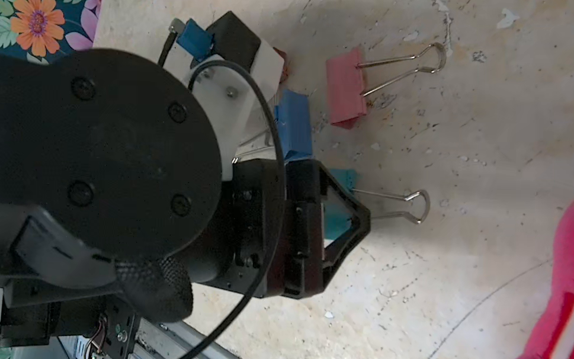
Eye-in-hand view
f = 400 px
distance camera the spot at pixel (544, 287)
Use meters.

around 0.228 m

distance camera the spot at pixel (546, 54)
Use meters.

around 0.254 m

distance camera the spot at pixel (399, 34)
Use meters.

around 0.314 m

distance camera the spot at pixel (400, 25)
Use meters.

around 0.314 m

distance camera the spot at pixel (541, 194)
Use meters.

around 0.239 m

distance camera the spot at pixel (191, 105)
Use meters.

around 0.130 m

